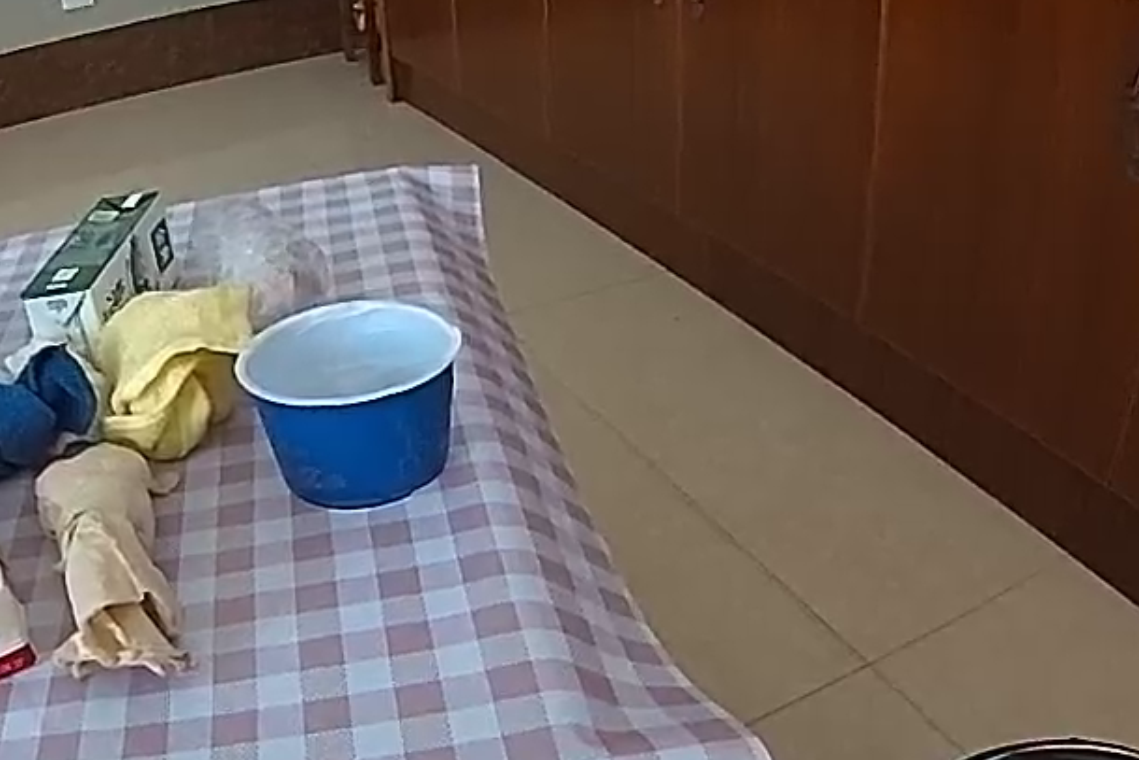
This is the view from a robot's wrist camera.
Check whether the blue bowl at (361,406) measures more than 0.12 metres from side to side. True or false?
false

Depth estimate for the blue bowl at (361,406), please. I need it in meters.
0.406 metres

